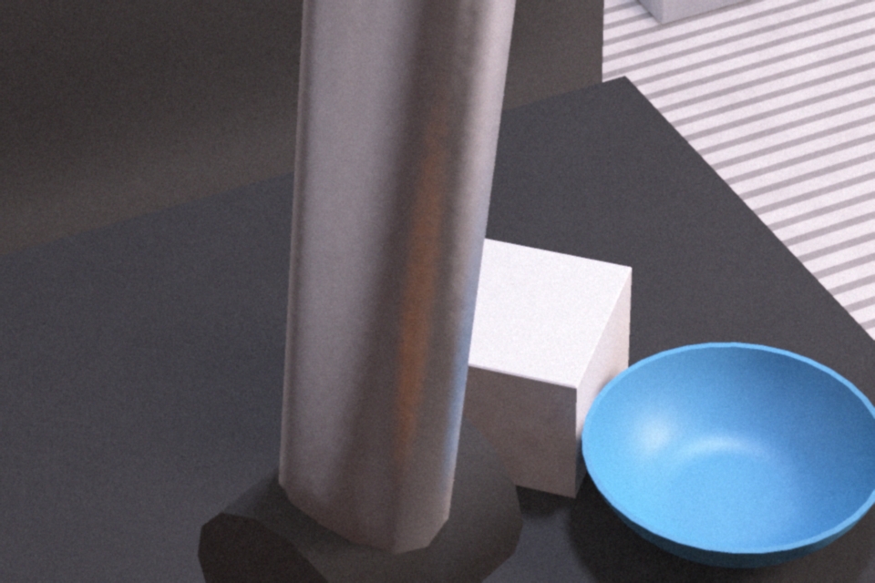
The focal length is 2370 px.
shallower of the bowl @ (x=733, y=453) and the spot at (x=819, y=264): The bowl @ (x=733, y=453)
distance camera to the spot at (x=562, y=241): 1262 millimeters
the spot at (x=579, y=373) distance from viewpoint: 1074 millimeters
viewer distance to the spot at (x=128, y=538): 1099 millimeters
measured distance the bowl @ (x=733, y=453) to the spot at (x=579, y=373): 101 millimeters
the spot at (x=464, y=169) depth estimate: 752 millimeters
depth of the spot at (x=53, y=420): 1163 millimeters
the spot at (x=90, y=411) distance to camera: 1167 millimeters
